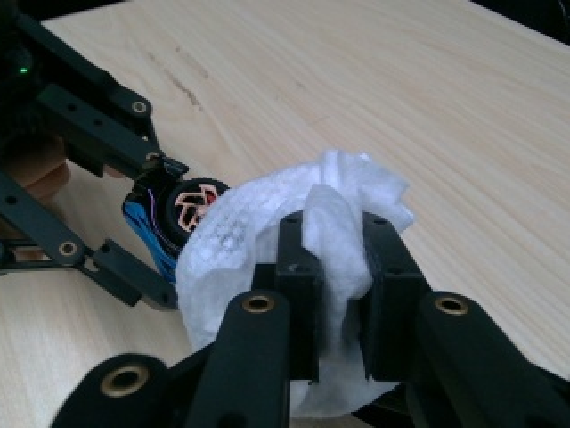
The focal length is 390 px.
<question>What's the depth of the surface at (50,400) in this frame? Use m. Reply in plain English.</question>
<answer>In camera coordinates, the surface at (50,400) has a depth of 0.166m.</answer>
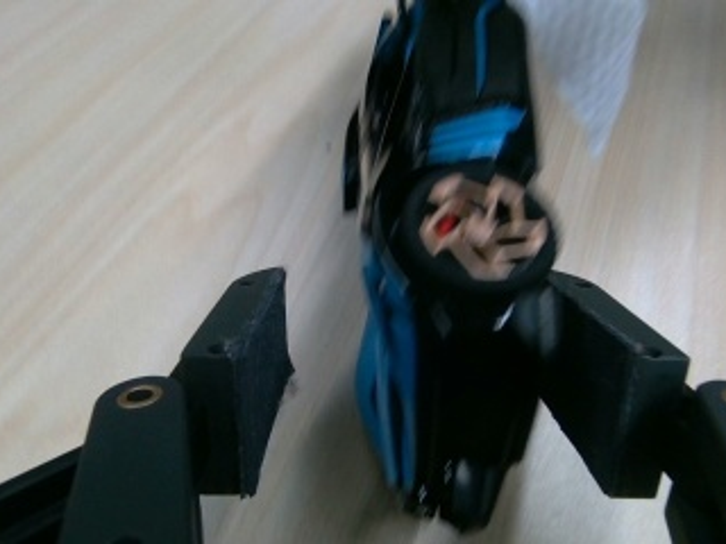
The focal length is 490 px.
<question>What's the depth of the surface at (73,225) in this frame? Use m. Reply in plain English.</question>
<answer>In camera coordinates, the surface at (73,225) has a depth of 0.153m.</answer>
